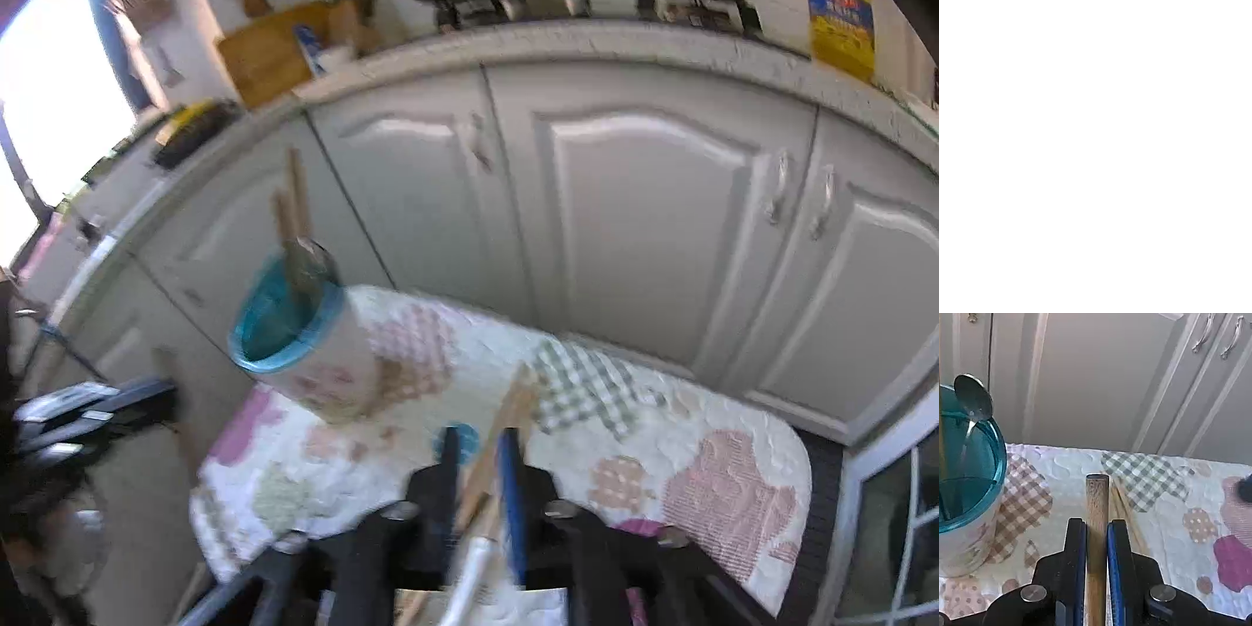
Depth of the quilted patchwork cloth seen at (1206, 531) from the viewer in millimetres?
390 millimeters
What's the range from the camera to the spot at (1231, 553) in millimetres?
375 millimeters
Depth to the spot at (949, 454), please. Give it in millimetres.
269 millimeters
Find which of the metal spoon seen at (974, 404) and the spot at (1029, 341) lies farther from the camera.
the spot at (1029, 341)
How long would a straight line from the metal spoon seen at (974, 404) to the quilted patchwork cloth seen at (1206, 531) be in millimetres?
303 millimeters
Estimate the distance from the camera to the spot at (1089, 441). Give it in millimetres.
838 millimeters
is the spot at (1020, 535) closer than 640 millimeters to the camera
yes
What's the z-distance of the spot at (1187, 495) from the camera in millimetres?
418 millimeters
